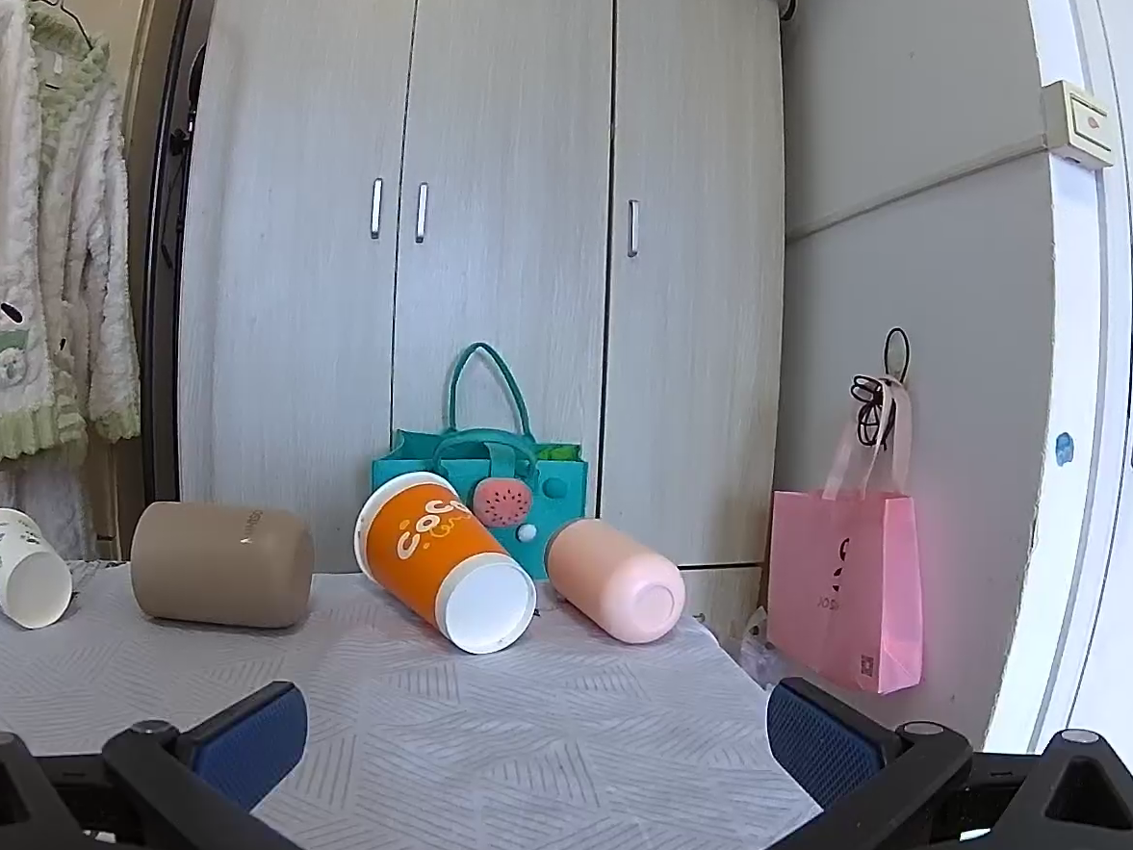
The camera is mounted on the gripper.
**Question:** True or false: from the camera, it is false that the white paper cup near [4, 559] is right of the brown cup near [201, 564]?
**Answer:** True

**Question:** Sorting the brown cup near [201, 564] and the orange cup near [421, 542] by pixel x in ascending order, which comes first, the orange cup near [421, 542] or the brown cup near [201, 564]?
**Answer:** The brown cup

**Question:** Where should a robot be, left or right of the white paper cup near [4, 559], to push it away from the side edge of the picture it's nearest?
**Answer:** Left

